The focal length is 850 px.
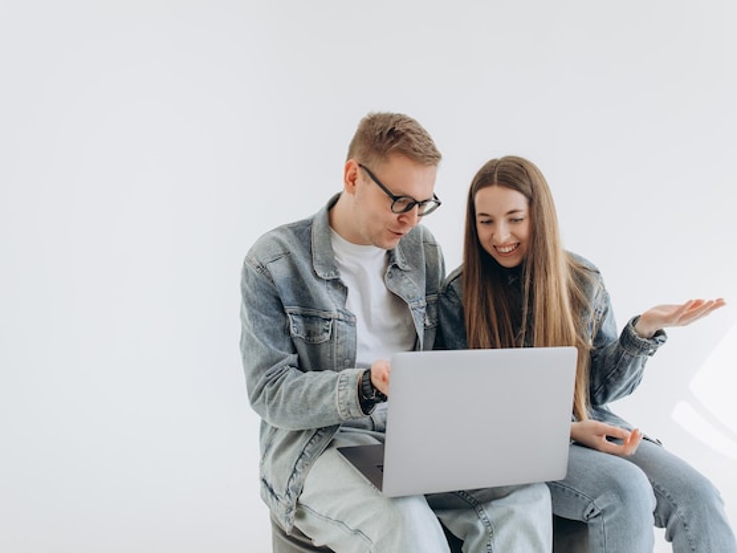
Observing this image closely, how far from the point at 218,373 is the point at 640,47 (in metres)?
2.08

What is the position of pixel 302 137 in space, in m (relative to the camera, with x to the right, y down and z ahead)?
(-0.24, -0.50, 3.08)

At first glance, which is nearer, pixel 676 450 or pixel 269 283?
pixel 269 283

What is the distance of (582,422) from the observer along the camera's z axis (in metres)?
1.86

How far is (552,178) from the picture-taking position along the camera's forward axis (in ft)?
10.9

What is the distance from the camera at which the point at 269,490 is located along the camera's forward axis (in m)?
1.78

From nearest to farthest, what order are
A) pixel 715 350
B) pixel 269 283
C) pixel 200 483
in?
pixel 269 283, pixel 200 483, pixel 715 350

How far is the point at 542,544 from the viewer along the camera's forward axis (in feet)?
5.15

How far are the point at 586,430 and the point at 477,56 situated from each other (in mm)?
1824

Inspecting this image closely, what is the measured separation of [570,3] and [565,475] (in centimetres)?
225

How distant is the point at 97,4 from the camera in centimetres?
294

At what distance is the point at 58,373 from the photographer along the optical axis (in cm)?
298

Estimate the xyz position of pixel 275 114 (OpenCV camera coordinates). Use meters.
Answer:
(-0.34, -0.58, 3.07)

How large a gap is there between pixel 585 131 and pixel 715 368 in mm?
1101

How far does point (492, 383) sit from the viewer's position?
150 centimetres

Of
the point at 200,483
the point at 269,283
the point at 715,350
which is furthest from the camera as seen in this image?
the point at 715,350

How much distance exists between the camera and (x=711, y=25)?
342cm

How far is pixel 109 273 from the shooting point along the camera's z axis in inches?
119

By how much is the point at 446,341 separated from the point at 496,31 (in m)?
1.67

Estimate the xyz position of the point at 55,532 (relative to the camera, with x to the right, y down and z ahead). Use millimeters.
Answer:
(-939, 766, 2561)

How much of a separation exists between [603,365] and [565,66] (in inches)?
66.4
